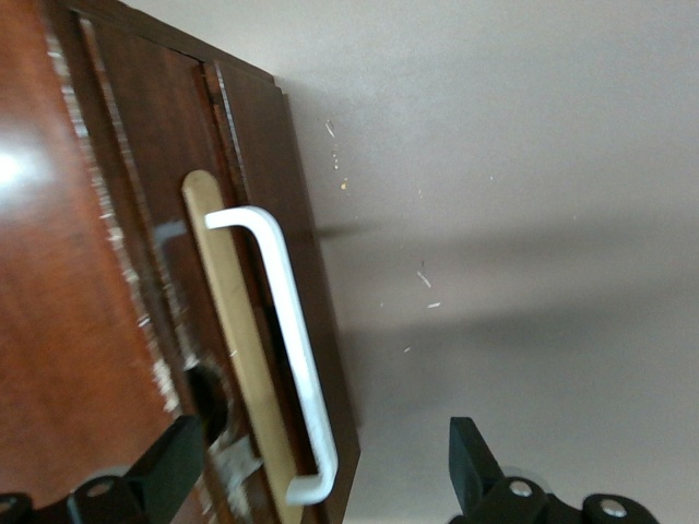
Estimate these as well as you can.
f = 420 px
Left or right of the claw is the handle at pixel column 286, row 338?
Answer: left
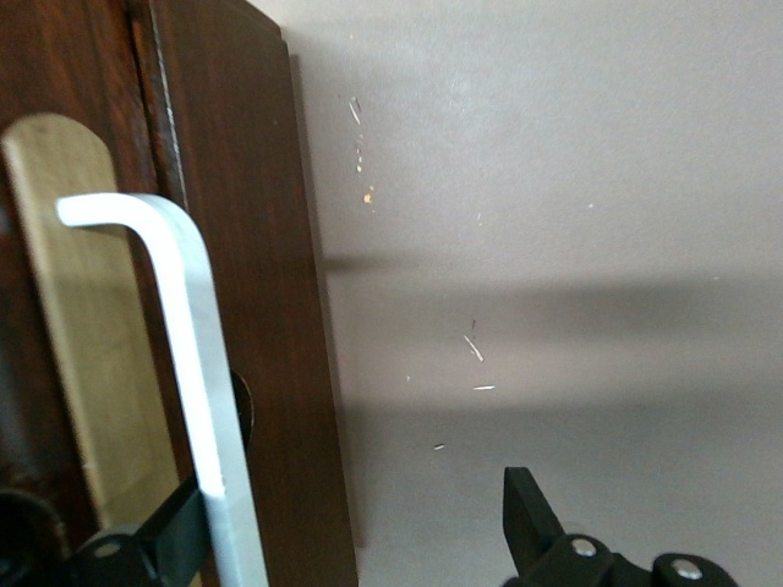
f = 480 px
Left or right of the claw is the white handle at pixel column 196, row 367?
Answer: left
